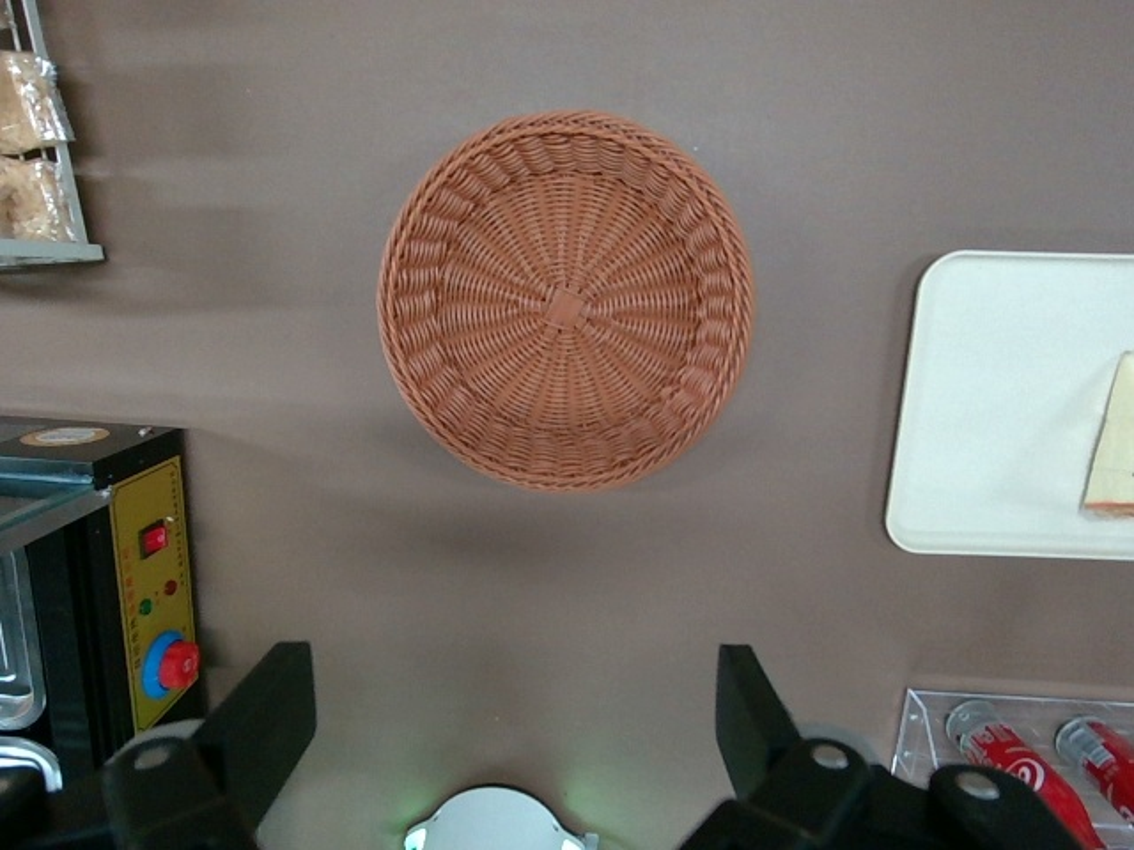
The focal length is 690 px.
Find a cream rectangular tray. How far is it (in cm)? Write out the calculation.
Location: (1021, 337)
Edge pixels: (1009, 554), (1017, 253)
Size in pixels = sqrt((1017 - 1009)**2 + (554 - 253)**2) = 301 px
True size ~ 26.8 cm
Distance from the camera = focal length * true size / size in pixels = 690 * 26.8 / 301 = 61.4 cm
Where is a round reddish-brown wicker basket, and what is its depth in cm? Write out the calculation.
Location: (564, 287)
Edge pixels: (433, 168), (699, 434)
Size in pixels = sqrt((699 - 433)**2 + (434 - 168)**2) = 376 px
True size ~ 28.9 cm
Distance from the camera = focal length * true size / size in pixels = 690 * 28.9 / 376 = 53.0 cm
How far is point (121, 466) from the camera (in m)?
0.539
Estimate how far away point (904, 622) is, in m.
0.648
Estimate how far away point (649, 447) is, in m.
0.569
